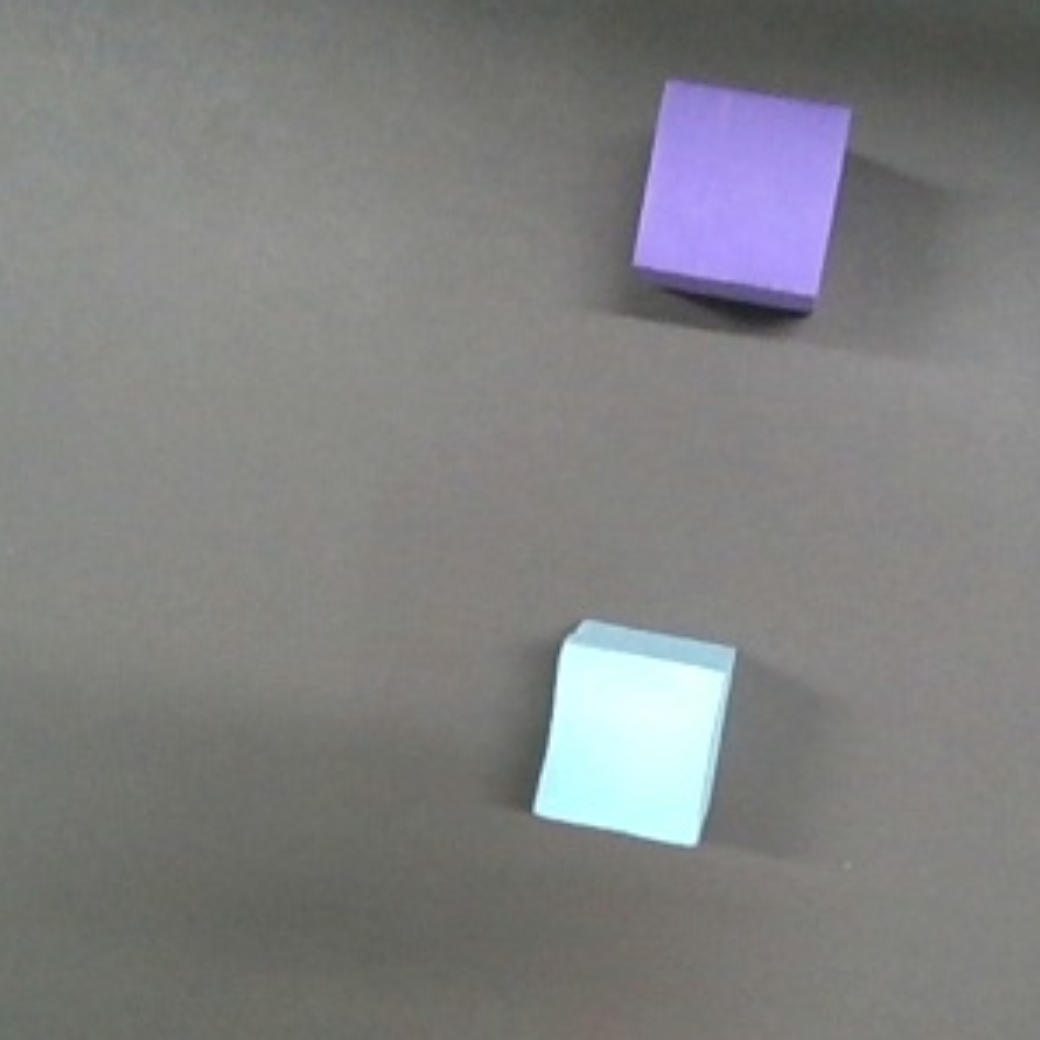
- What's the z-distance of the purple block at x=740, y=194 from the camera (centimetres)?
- 44 cm.
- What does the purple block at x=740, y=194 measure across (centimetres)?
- 6 cm.
